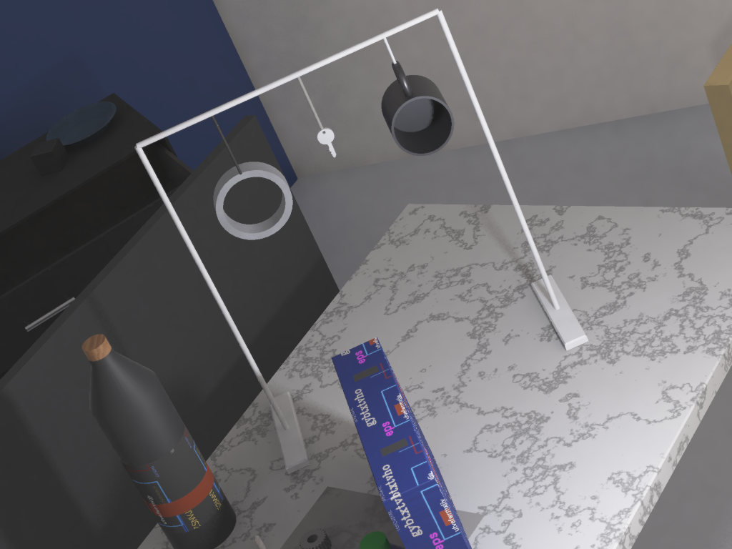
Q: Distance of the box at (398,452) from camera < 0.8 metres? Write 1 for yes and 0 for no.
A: 0
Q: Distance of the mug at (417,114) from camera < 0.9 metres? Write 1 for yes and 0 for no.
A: 0
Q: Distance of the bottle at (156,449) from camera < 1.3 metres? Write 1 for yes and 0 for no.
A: 0
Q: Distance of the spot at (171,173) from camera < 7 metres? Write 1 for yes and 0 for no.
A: 1
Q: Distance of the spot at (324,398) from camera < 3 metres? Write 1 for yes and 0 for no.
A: 1
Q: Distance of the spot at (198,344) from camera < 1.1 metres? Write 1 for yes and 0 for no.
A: 0
